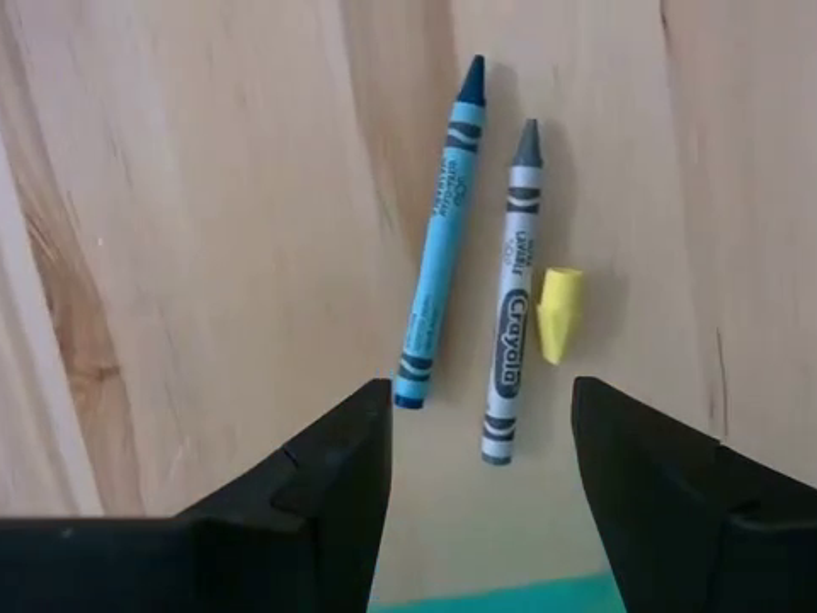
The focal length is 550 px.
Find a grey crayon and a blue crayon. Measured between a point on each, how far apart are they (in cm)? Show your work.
Grey crayon: at (511, 298), depth ≈ 14.6 cm
Blue crayon: at (438, 239), depth ≈ 14.3 cm
Offset in the image plane ≈ 2.5 cm
Depth offset = 14.6 - 14.3 = 0.3 cm
Straight-line distance = √(offset in the image plane² + depth offset²) = √(2.5² + 0.3²) = 2.5 cm
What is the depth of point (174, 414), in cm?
15.4
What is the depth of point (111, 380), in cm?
15.3
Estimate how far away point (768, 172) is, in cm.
14.7
